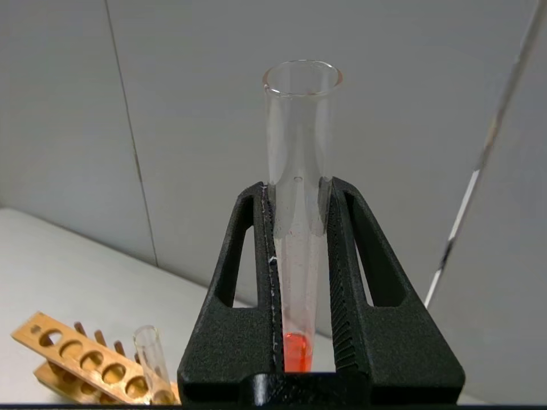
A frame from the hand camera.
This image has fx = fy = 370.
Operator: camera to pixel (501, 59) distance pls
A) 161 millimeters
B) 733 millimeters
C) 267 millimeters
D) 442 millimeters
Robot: C
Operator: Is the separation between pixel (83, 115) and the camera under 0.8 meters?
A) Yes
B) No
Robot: A
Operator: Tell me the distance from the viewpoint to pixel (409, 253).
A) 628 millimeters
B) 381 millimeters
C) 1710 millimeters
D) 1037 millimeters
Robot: B
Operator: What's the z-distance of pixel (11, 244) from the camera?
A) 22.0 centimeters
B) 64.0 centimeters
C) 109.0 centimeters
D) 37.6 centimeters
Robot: B
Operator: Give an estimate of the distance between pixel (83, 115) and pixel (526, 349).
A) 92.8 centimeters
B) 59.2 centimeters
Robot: B
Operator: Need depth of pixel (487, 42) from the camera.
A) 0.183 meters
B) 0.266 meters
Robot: B
